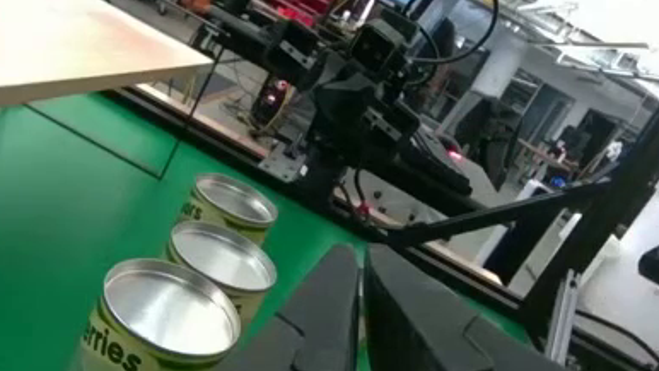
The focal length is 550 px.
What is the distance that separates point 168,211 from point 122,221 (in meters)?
0.069

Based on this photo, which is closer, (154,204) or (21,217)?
(21,217)

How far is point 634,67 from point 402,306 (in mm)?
4766

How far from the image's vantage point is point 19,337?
0.322 m

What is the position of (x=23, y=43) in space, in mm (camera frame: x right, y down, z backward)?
(-183, -85, -320)

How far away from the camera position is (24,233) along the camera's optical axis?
413mm

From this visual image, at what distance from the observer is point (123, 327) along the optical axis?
223mm

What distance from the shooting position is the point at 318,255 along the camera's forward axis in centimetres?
65.5

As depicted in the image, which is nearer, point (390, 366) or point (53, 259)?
point (390, 366)

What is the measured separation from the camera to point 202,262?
0.954 ft

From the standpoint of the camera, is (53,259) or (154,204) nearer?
(53,259)

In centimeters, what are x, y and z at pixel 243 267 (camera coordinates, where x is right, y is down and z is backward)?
(-4.8, 4.5, -30.6)

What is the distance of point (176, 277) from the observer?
262mm

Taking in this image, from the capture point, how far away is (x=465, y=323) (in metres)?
0.072

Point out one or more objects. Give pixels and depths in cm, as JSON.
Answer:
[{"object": "cans", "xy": [161, 320], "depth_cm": 23.6}]

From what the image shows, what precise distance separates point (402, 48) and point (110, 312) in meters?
0.468

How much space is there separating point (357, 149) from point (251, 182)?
15.4 cm

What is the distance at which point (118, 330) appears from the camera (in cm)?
22.5
